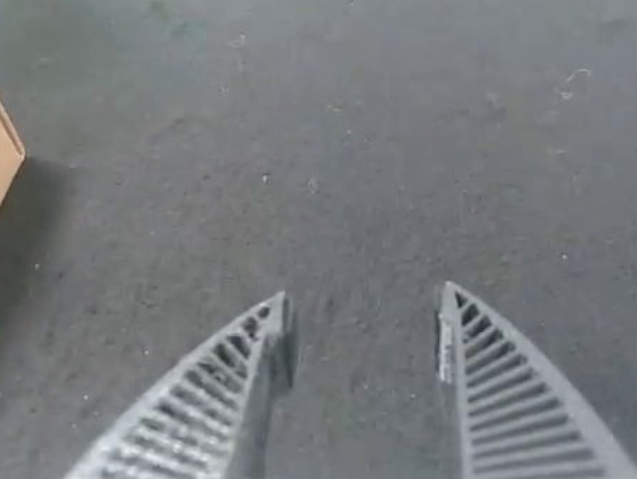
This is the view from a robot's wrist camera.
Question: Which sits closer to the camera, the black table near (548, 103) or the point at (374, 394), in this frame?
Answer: the point at (374, 394)

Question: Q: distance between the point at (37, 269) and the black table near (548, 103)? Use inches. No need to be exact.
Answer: 9 inches

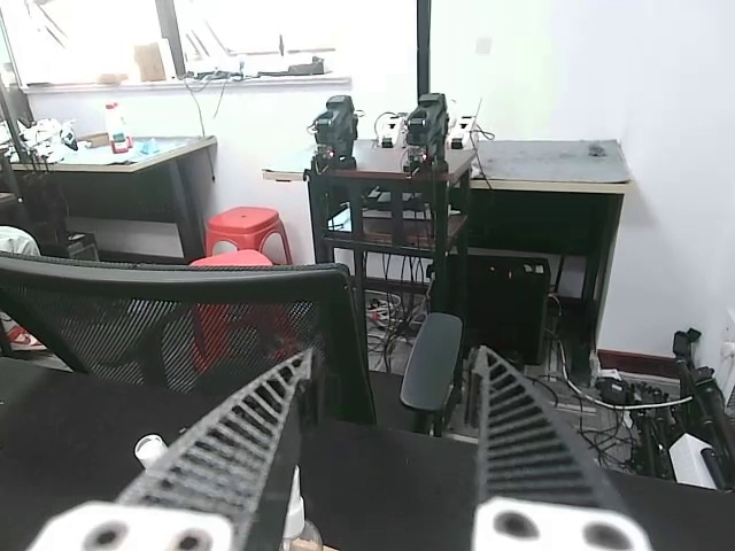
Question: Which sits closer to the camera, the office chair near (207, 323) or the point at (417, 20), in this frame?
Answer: the office chair near (207, 323)

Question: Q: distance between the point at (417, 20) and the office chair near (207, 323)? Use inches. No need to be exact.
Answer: 42 inches

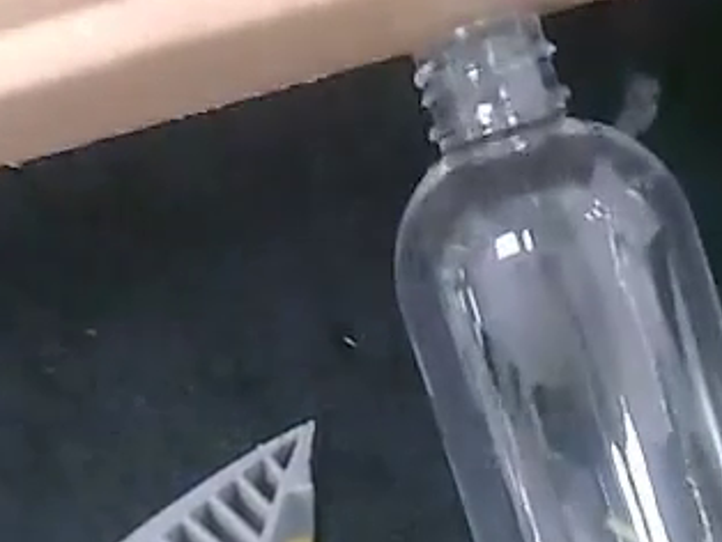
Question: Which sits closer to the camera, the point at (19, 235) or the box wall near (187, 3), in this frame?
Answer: the box wall near (187, 3)

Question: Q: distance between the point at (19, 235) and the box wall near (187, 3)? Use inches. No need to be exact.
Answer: 3 inches

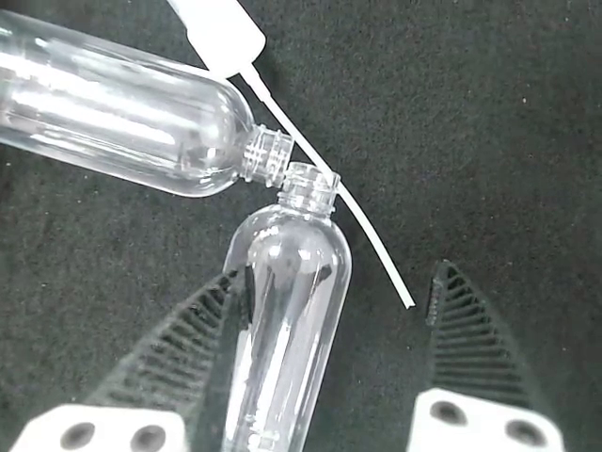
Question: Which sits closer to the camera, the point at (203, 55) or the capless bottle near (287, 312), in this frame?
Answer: the capless bottle near (287, 312)

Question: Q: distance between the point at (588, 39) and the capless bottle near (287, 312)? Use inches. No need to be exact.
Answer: 7 inches

